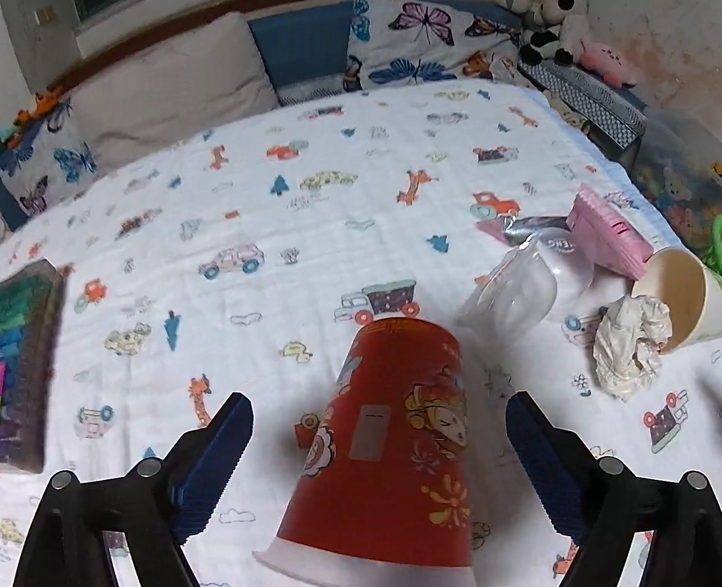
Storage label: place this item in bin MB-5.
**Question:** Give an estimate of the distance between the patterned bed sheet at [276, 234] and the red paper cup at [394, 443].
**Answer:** about 20.2cm

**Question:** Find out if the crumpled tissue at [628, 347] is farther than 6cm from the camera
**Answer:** yes

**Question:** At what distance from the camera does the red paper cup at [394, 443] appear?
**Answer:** about 11.0cm

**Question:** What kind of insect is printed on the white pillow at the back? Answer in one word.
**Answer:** Butterfly

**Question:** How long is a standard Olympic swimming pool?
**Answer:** A standard Olympic swimming pool is 50 metres long.

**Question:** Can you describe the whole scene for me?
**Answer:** A robot gripper with two dark fingers is reaching toward an upside-down paper cup on a bed covered with a sheet printed with vehicles and animals. To the right lie a crumpled tissue, some wrappers, clear plastic and another cup on its side. Pillows, some with butterfly prints, and stuffed toys sit toward the back.

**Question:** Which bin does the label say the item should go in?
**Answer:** Bin MB-5

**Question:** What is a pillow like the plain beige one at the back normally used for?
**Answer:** Resting your head

